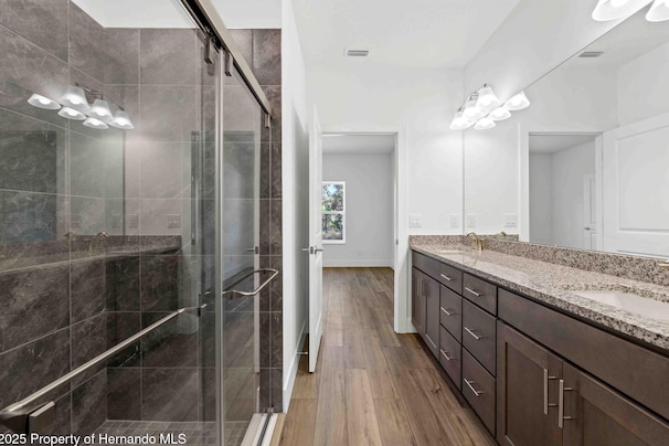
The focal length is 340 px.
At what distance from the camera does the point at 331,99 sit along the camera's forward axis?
133 inches

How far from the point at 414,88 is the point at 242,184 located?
248 centimetres

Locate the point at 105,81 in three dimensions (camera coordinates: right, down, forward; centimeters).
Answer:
(-47, -29, 70)

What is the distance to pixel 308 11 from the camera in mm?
2515

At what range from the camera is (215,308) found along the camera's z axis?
1.26 meters

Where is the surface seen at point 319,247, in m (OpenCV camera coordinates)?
(-0.13, 0.22, 2.99)

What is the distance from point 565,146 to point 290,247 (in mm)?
1850

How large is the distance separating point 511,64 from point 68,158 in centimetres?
299

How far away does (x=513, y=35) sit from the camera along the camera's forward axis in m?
2.59

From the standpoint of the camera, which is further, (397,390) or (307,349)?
(307,349)

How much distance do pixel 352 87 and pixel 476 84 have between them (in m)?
1.17

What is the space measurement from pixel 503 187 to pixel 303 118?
1.91 m

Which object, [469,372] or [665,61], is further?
[469,372]

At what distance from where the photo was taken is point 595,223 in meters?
1.82

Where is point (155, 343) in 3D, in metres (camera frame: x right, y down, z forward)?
(-0.47, 0.32, 0.90)

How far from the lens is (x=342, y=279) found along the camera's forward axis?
631cm

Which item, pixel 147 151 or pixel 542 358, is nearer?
pixel 147 151

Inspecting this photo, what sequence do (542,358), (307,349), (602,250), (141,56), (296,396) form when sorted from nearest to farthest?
1. (141,56)
2. (542,358)
3. (602,250)
4. (296,396)
5. (307,349)

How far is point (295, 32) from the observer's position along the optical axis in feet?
8.48

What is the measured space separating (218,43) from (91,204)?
0.85 metres

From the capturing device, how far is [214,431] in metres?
1.22

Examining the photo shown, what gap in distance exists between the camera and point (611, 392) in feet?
3.06

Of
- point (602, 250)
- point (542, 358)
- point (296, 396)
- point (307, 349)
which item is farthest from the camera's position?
point (307, 349)
